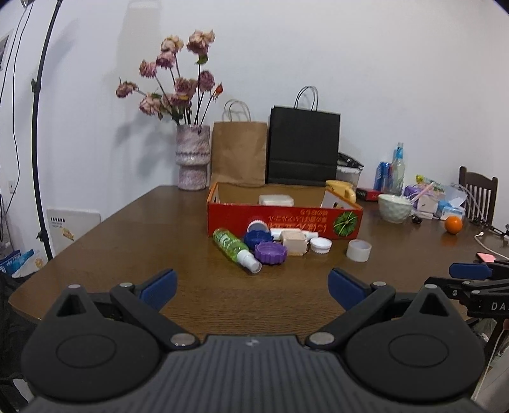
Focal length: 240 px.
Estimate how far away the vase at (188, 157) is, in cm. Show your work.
Real span ≈ 12.7 cm
Edges: (175, 157), (210, 157)
Span in pixels = 210 − 175 = 35 px
Distance from the camera = focal length × real span ÷ span in pixels = 240 × 12.7 ÷ 35 = 87.1 cm
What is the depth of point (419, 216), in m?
0.700
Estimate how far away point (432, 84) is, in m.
0.808
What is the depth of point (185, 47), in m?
0.779
